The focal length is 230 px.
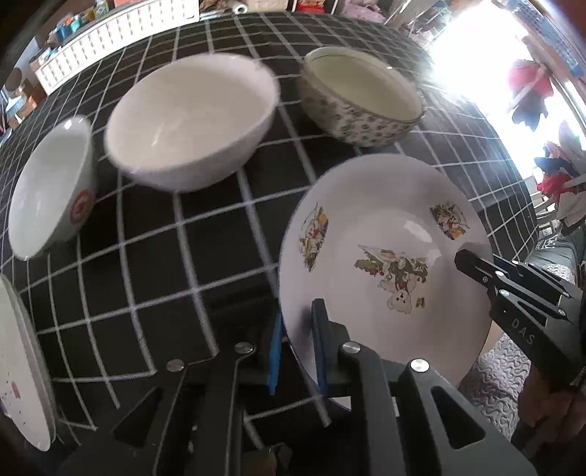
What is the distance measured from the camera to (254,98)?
0.429 ft

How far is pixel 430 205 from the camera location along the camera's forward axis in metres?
0.161

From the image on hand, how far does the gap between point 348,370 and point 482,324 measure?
0.148 m

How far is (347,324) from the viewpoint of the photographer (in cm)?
13.8

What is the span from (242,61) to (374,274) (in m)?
0.190

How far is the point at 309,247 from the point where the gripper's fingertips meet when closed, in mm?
35

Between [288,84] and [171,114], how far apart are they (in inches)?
5.36

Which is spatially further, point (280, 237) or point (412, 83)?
point (412, 83)

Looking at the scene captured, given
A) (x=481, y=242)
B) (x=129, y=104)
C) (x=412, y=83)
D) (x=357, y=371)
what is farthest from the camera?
(x=412, y=83)

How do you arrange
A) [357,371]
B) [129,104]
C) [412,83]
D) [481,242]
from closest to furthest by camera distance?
[357,371], [129,104], [481,242], [412,83]

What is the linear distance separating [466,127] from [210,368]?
449 mm

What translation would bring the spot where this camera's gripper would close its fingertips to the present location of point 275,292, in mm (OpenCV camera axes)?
(-14, -2, 21)

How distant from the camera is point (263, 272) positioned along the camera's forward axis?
0.502ft

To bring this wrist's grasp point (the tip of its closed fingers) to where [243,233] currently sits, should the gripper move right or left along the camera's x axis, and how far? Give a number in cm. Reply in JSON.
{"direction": "left", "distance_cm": 3.9}

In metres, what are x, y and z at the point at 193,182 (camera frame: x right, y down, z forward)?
(-0.065, -0.039, 0.126)

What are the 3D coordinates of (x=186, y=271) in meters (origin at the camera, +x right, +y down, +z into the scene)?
(-0.078, 0.018, 0.143)

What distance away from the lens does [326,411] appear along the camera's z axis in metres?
0.134

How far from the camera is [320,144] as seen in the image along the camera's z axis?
0.188 metres

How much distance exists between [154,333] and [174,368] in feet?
0.303

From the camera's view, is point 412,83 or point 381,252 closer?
point 381,252

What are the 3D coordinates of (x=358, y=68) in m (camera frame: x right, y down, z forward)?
(0.060, -0.171, 0.161)

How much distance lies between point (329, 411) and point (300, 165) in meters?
0.199

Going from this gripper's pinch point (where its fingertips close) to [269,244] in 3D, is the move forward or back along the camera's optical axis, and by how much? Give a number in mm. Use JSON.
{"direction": "forward", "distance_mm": 28}

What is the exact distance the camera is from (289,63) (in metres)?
0.215

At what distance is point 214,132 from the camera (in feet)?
0.498

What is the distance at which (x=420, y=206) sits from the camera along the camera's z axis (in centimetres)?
16.3

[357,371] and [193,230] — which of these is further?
[193,230]
